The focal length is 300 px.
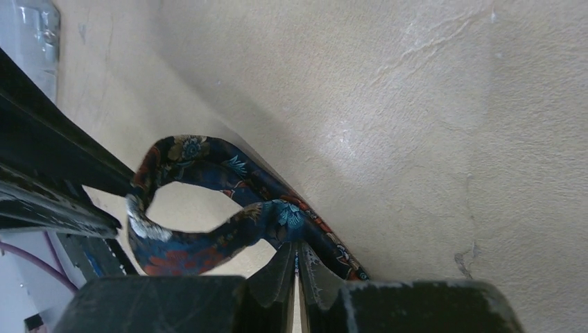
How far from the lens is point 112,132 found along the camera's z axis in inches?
11.02

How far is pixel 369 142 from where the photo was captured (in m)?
0.129

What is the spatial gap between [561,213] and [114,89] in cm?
30.6

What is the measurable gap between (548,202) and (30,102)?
183 millimetres

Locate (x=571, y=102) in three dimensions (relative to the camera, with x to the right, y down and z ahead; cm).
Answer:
(8.0, -2.0, 8.8)

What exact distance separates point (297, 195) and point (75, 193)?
96 mm

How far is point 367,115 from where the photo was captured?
0.417 feet

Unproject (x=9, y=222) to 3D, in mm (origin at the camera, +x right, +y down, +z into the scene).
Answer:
(-118, 21, 121)

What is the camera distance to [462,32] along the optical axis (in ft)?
0.329

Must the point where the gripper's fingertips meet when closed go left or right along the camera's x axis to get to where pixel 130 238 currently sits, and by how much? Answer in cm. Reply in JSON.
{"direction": "left", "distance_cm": 6.6}

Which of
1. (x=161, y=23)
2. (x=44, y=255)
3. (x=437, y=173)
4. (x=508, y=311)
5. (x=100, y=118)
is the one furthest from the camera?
(x=44, y=255)

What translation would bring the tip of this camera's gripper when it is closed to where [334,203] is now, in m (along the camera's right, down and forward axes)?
(0.019, -0.020, 0.000)

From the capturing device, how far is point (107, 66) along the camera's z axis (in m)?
0.259

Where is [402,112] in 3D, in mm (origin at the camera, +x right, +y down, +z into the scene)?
(41, -23, 118)

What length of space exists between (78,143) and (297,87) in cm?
9.5

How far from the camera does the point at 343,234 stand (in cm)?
14.7

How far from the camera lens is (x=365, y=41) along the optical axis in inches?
4.75

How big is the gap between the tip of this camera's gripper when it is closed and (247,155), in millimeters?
60

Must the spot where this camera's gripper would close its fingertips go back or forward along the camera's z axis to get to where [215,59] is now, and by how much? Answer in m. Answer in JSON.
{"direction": "forward", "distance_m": 0.029}

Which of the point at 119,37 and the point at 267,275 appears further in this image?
the point at 119,37

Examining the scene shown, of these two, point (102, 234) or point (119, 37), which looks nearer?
point (102, 234)

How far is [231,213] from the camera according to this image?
0.646ft

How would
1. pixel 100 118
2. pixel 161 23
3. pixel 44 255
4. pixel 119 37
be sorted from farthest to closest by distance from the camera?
1. pixel 44 255
2. pixel 100 118
3. pixel 119 37
4. pixel 161 23

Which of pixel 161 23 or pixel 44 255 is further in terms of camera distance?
pixel 44 255

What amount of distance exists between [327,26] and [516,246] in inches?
4.41

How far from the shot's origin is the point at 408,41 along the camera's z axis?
0.365 ft

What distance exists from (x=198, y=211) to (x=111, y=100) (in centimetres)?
14.1
